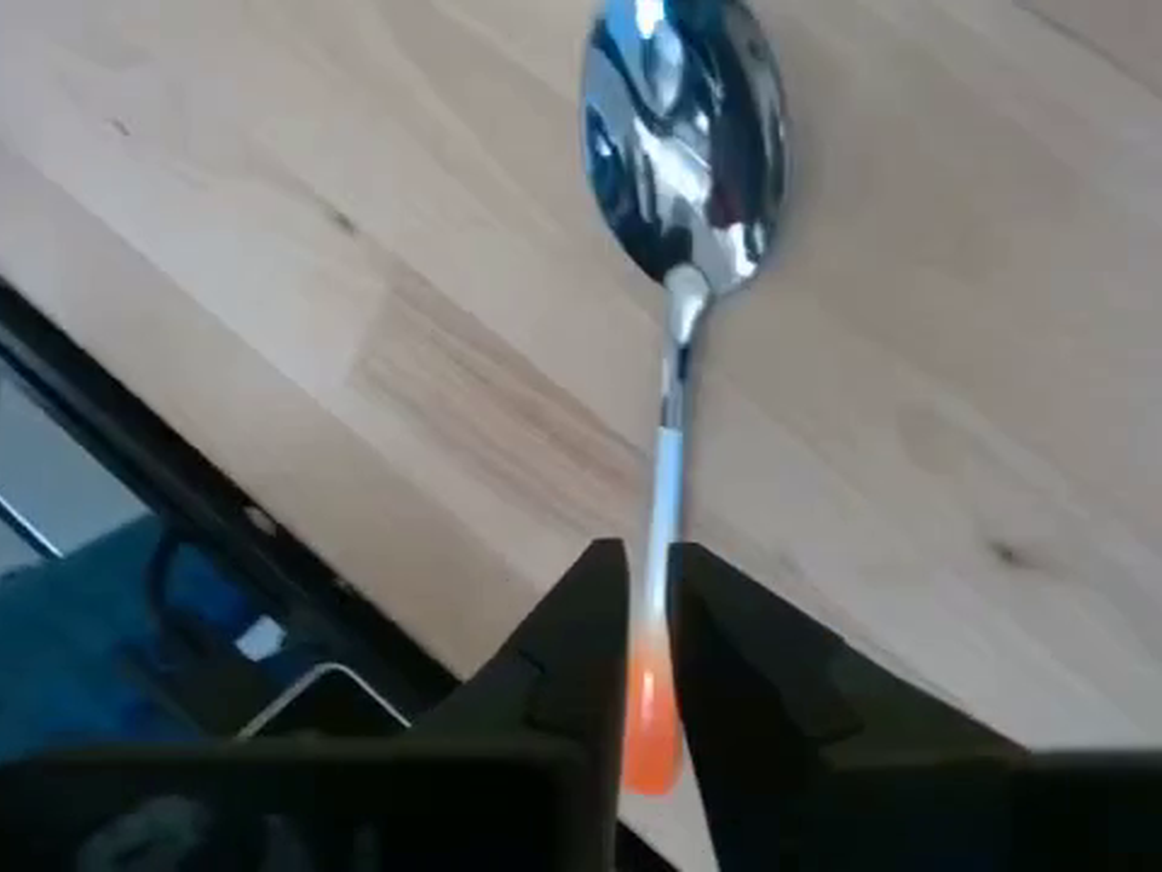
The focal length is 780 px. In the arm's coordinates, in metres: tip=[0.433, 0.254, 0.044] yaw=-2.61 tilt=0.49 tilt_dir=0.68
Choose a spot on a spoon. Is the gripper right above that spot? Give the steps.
Spoon: at (679, 76)
Going straight down, the gripper lands at: (752, 453)
Gap right in the image ≈ -0.015 m
Gap up in the image ≈ 0.063 m
Image right, in the arm's axes = (cos(yaw), sin(yaw)) = (cos(-2.61), sin(-2.61)) = (-0.862, -0.507)
Image up, in the arm's axes = (-sin(yaw), cos(yaw)) = (0.507, -0.862)
Move = gap right × image right + gap up × image up = -0.015 × (-0.862, -0.507) + 0.063 × (0.507, -0.862) = (0.045, -0.047) m
Goal = tip + move = (0.433, 0.254) + (0.045, -0.047) = (0.478, 0.207) m
Length of the move = √(0.045² + (-0.047)²) = 0.065 m
Lined up (within 0.02 m)? 0.065 ≥ 0.02, so no
